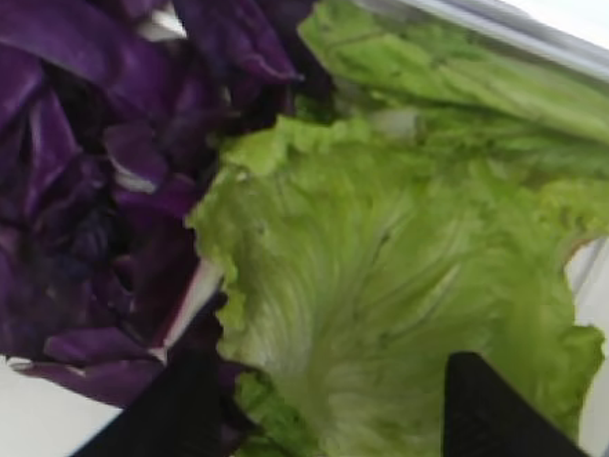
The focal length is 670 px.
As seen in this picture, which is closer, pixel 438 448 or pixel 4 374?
pixel 438 448

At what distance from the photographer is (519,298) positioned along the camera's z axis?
0.14 meters

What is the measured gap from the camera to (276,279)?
0.513 ft

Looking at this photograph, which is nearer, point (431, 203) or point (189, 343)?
point (431, 203)

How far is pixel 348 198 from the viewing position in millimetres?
141

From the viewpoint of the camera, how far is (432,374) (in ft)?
0.47

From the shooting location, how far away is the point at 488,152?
13.3 centimetres

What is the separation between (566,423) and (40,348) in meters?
0.13

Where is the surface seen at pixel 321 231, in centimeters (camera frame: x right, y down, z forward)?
(0.4, 0.1, 14.7)

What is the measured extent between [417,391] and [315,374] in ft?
0.09

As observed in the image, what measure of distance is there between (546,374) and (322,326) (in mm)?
49

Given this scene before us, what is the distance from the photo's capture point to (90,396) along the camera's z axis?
0.18m

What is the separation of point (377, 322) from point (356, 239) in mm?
19

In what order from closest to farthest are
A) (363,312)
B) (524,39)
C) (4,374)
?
(524,39)
(363,312)
(4,374)

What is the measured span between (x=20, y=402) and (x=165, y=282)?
82 millimetres

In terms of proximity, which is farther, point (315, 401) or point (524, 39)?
point (315, 401)

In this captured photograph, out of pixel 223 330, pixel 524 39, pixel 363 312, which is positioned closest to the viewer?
pixel 524 39

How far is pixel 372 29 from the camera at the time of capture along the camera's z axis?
0.13 meters

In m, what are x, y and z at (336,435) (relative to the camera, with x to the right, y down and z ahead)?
(0.008, 0.050, 0.165)

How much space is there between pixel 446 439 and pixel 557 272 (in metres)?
0.05

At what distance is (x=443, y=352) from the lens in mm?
143

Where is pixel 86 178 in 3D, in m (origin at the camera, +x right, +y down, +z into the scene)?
(-0.049, -0.011, 0.154)

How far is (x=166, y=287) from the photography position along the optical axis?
16.5 cm
